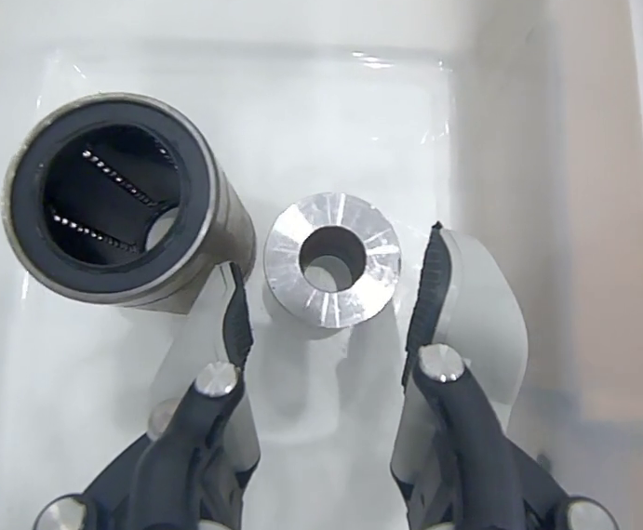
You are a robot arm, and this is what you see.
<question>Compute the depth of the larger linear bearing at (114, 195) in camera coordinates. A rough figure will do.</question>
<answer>Roughly 14 cm</answer>
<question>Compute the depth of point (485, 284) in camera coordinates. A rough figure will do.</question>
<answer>Roughly 10 cm</answer>
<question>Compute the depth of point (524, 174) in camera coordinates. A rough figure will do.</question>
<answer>Roughly 13 cm</answer>
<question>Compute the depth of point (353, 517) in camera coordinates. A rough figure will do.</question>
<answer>Roughly 16 cm</answer>
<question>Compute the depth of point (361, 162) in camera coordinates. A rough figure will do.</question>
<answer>Roughly 18 cm</answer>
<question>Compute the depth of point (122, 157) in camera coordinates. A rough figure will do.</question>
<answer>Roughly 13 cm</answer>
